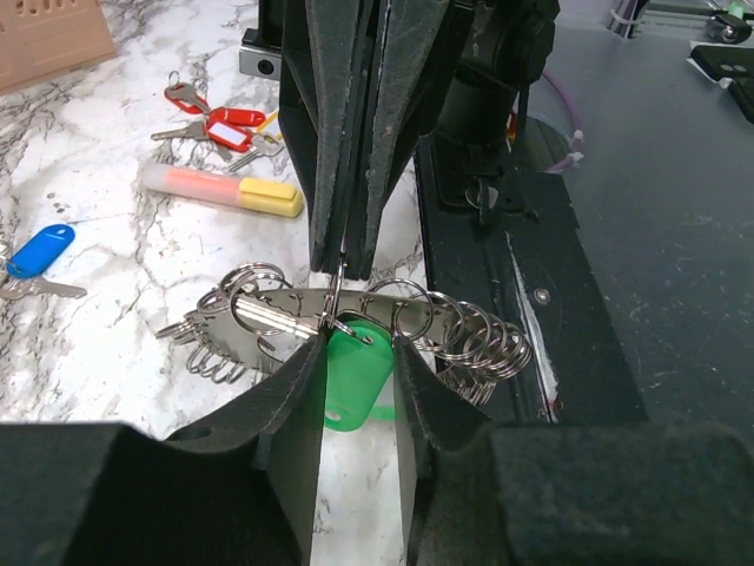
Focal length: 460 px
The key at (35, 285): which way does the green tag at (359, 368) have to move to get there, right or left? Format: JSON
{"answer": "left"}
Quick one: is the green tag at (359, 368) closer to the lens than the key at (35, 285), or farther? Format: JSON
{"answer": "closer"}
